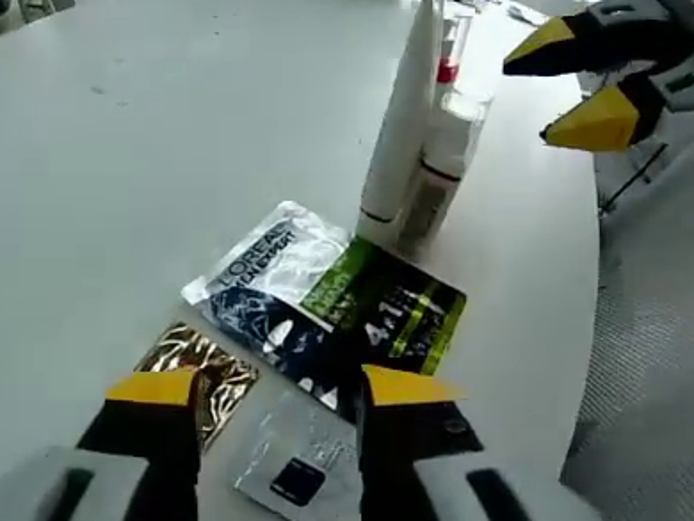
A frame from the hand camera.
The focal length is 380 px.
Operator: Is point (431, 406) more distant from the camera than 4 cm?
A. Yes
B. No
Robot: A. Yes
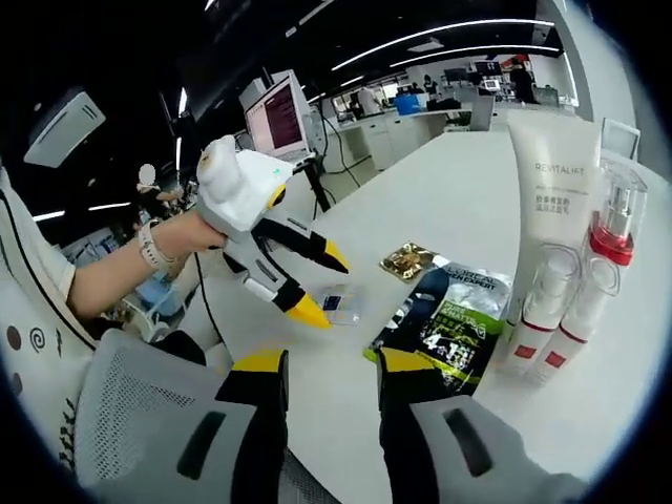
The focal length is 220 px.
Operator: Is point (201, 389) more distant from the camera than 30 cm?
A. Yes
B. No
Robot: B. No
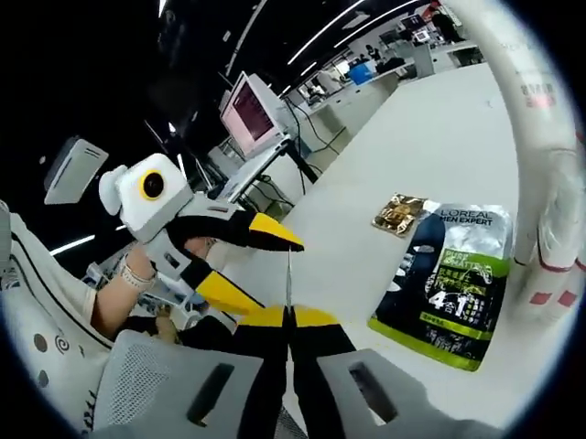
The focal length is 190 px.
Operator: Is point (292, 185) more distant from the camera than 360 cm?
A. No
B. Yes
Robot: A. No
